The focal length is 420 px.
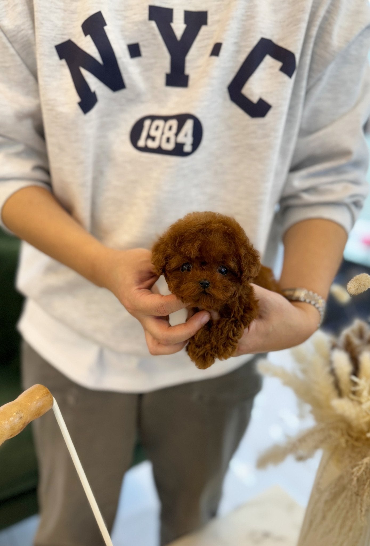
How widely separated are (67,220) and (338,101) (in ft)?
1.52

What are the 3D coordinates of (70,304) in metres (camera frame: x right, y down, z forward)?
(-0.21, 0.06, 0.78)

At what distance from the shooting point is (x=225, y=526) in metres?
0.83

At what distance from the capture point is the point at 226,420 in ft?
2.87

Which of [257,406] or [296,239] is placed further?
[257,406]

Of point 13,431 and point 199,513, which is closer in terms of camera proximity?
point 13,431

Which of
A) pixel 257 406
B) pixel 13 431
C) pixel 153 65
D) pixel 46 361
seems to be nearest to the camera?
pixel 13 431

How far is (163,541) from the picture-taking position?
1.05m

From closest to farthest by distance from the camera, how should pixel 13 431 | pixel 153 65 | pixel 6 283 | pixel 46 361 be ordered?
pixel 13 431 < pixel 153 65 < pixel 46 361 < pixel 6 283

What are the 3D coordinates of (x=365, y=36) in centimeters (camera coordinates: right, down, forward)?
(27, -35, 62)

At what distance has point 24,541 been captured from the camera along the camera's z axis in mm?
1386

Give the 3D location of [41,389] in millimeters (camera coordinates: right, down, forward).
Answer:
(-136, 110, 395)

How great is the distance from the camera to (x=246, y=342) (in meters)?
0.51

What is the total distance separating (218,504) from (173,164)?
0.87m

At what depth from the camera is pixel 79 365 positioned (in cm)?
81

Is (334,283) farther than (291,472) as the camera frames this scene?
No

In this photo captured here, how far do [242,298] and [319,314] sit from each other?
0.21 meters

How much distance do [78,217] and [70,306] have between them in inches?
6.8

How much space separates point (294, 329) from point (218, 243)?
0.21m

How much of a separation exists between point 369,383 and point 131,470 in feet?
4.42

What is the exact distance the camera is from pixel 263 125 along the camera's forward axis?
0.63 meters

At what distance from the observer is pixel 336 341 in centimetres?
63

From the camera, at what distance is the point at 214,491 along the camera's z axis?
3.26ft
